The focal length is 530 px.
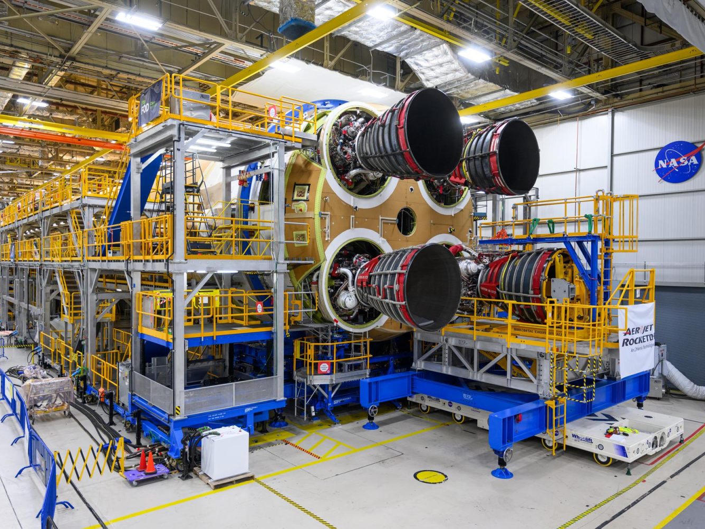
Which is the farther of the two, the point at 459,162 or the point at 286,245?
the point at 286,245

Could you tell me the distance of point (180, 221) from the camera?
34.1ft

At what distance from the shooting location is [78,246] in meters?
15.8

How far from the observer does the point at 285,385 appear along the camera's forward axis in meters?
12.5

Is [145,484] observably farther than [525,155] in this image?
No

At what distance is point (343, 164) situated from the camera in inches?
519

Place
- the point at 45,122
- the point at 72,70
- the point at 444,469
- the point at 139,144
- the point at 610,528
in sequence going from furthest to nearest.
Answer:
1. the point at 45,122
2. the point at 72,70
3. the point at 139,144
4. the point at 444,469
5. the point at 610,528

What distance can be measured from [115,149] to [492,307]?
19130 millimetres

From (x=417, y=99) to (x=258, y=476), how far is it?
7.67 metres

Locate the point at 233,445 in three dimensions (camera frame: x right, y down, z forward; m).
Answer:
(-2.10, 3.20, 9.40)

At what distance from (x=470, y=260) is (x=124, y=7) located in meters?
10.6

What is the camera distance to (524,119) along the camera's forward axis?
21262 millimetres

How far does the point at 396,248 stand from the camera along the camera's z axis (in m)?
14.5

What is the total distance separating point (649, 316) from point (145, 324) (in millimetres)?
11064

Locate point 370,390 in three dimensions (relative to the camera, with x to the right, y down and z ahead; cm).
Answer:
(43, 292, 1245)

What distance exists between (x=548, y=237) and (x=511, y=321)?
2.54m

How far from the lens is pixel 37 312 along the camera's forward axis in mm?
20267

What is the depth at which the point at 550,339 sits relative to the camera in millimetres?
10846

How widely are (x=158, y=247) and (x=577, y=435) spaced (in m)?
9.30

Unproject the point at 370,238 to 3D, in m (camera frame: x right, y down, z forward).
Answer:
(0.47, -0.66, 13.72)

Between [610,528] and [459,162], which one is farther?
[459,162]

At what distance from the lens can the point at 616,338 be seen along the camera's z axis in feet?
38.5

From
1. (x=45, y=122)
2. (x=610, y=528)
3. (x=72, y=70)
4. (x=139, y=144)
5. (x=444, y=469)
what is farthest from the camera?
(x=45, y=122)
